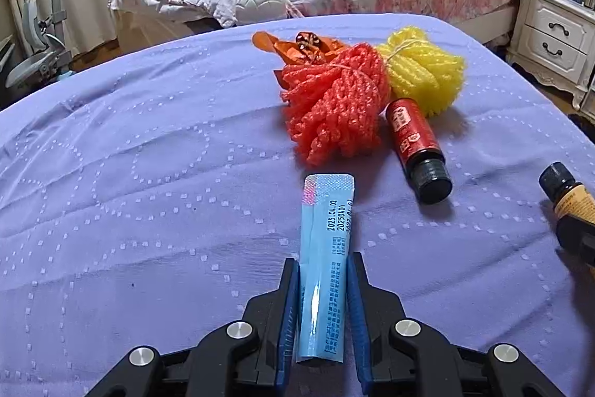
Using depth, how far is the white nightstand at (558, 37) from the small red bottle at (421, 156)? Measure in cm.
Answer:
Around 181.3 cm.
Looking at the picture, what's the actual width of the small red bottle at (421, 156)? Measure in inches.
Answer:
0.9 in, roughly.
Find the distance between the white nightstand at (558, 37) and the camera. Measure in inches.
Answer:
Approximately 49.1 in.
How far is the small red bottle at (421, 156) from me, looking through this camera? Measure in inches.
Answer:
I'd estimate 6.5 in.
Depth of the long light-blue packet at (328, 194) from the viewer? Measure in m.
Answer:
0.143 m.
